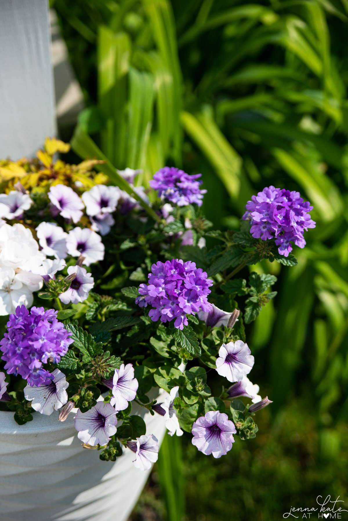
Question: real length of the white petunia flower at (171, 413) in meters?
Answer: 0.037

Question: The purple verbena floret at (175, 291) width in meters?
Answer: 0.064

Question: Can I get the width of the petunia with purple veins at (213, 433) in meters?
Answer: 0.038

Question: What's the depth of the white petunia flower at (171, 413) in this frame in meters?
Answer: 0.487

